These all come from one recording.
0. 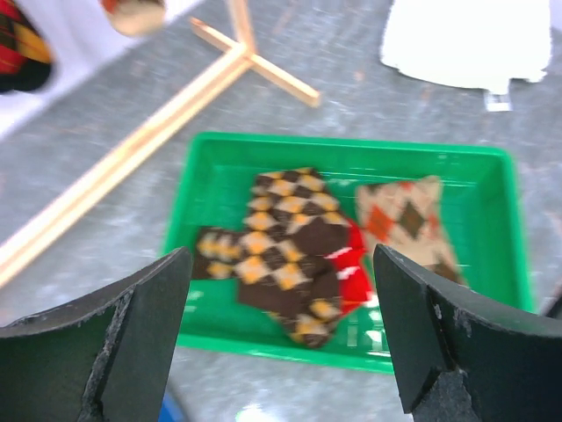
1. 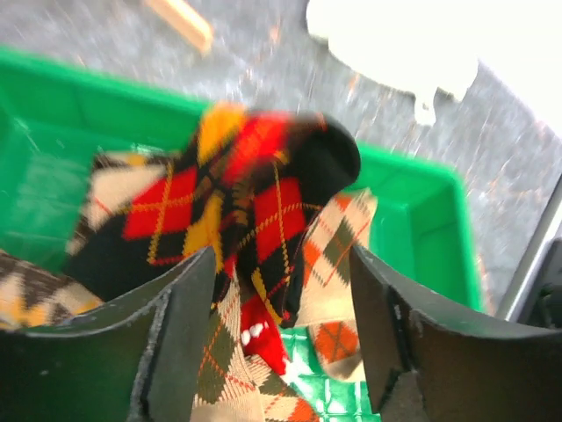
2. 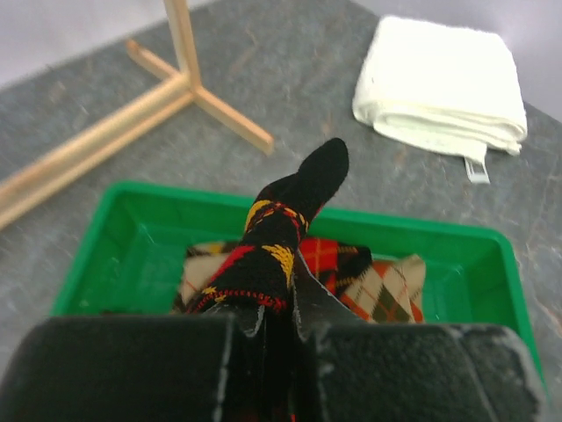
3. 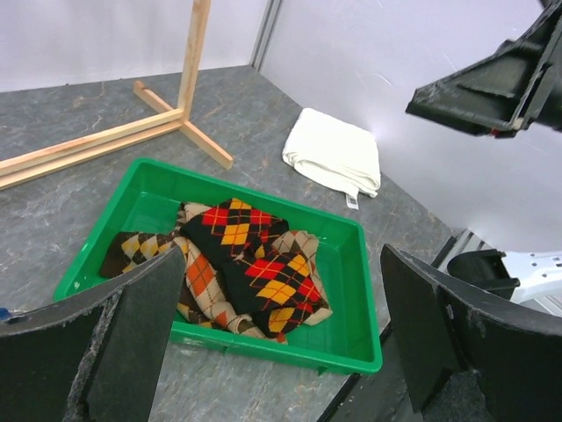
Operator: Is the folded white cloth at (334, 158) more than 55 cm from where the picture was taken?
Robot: Yes.
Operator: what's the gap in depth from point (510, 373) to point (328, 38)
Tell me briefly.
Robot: Just about 78.5 cm.
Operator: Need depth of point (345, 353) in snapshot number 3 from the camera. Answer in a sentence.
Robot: It's about 47.1 cm away.
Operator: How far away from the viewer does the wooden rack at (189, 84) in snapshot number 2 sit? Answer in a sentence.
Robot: Its depth is about 42.6 cm.
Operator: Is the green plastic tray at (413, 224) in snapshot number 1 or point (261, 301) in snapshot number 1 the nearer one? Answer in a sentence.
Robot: The closer one is point (261, 301) in snapshot number 1.
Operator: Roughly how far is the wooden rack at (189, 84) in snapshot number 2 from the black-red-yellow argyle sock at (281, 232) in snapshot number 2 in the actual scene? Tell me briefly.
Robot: Estimated: 38.1 cm.
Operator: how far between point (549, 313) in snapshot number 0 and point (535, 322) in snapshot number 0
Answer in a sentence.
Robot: It comes to 38.7 cm.
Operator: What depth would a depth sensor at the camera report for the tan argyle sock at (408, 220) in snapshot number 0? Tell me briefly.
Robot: About 38.7 cm.
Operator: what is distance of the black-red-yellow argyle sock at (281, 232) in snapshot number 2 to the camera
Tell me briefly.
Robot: 10.5 cm.
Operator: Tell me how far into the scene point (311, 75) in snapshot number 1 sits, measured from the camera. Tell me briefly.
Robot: Roughly 37.1 cm.
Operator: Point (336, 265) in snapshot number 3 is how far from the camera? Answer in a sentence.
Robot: I'd estimate 57.7 cm.
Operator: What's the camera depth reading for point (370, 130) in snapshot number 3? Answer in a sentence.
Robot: The depth is 86.5 cm.
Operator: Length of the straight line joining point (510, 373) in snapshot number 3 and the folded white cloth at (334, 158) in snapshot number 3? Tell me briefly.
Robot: Approximately 67.2 cm.
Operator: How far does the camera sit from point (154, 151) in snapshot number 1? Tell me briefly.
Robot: Roughly 27.5 cm.
